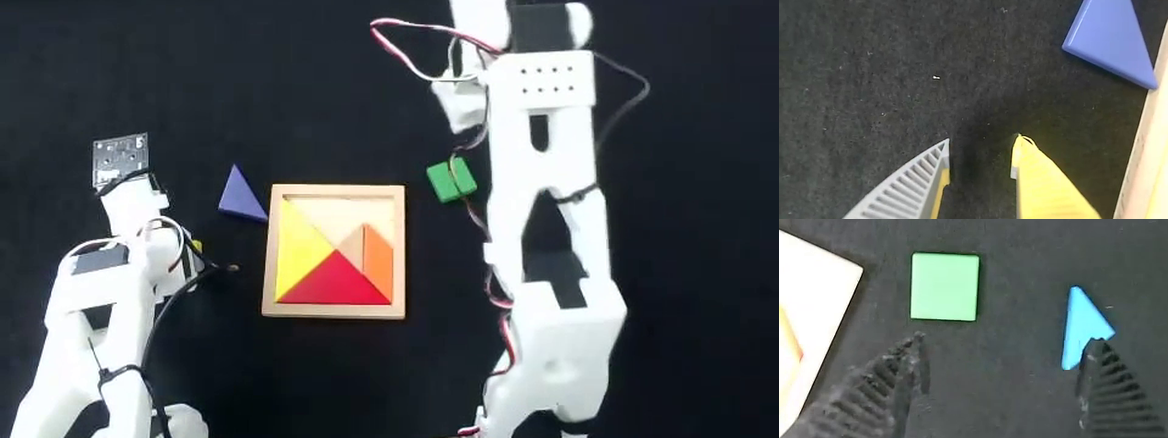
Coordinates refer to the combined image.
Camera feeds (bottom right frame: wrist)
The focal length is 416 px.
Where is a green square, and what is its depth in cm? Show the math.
Pixel: (945, 288)
Edges: (943, 321), (945, 253)
Apparent span = √((945 − 943)² + (321 − 253)²) = 68 px
Real span ≈ 3.7 cm
Distance = focal length × real span / apparent span = 416 × 3.7 / 68 = 22.6 cm
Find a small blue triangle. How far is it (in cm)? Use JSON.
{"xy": [1080, 325], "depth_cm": 23.4}
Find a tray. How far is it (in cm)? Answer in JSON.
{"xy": [804, 274], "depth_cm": 22.9}
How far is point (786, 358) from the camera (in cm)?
23.6
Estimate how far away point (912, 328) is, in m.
0.24
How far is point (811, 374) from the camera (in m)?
0.24
